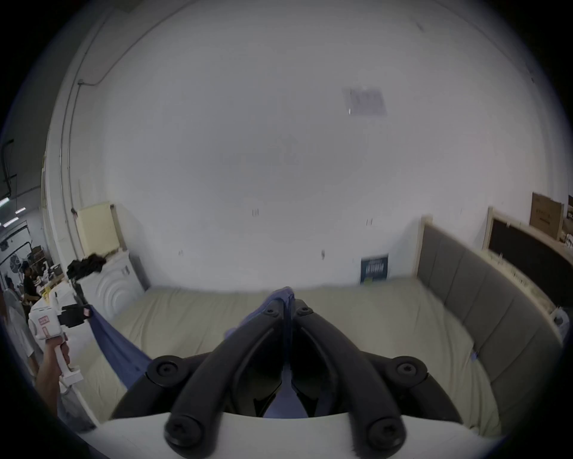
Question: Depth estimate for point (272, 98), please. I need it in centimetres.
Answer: 71.2 centimetres.

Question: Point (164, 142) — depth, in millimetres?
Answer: 838 millimetres.

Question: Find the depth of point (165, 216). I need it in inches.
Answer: 39.4 inches.

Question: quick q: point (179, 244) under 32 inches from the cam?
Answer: No.

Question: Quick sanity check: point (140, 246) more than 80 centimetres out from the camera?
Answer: Yes.

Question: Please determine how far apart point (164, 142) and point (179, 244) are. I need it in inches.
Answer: 28.3 inches.

